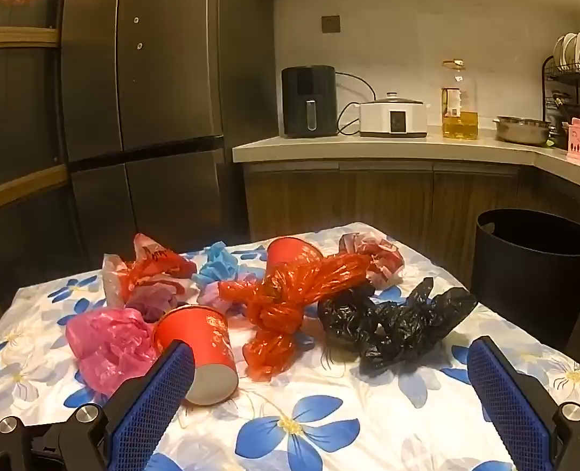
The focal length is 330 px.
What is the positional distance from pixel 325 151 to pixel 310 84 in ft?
1.396

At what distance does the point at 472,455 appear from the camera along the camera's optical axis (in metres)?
0.195

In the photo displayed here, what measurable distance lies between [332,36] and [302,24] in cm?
16.2

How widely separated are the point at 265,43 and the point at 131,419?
1.529 m

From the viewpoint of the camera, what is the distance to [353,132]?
137.5 centimetres

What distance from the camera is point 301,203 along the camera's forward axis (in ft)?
3.575

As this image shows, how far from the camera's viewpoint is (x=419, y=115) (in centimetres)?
114.9

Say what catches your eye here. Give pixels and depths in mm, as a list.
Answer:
- floral-cloth table (332, 465): 208 mm

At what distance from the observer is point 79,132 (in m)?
1.047

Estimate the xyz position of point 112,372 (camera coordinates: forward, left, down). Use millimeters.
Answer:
(258, 168, 123)

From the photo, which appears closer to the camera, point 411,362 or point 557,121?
point 411,362

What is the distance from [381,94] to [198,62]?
34.56 inches

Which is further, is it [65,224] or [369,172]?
[65,224]

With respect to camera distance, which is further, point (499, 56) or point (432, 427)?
point (499, 56)

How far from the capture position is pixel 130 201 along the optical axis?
108.3 centimetres

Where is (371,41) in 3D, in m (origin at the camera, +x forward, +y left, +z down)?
(1.324, -0.352, -0.906)

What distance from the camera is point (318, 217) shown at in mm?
1092

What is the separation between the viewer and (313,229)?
1113 millimetres
